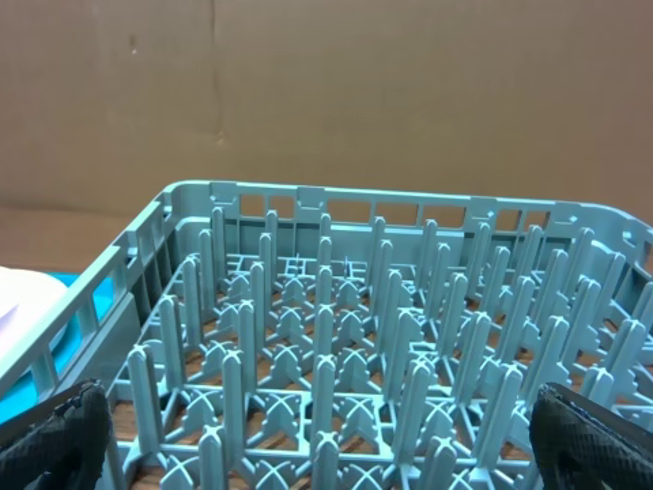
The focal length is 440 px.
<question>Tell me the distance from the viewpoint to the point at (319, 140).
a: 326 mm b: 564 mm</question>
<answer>b: 564 mm</answer>
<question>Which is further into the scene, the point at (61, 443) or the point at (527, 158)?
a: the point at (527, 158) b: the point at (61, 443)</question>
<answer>a: the point at (527, 158)</answer>
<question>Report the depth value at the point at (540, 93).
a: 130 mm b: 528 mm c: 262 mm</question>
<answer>b: 528 mm</answer>
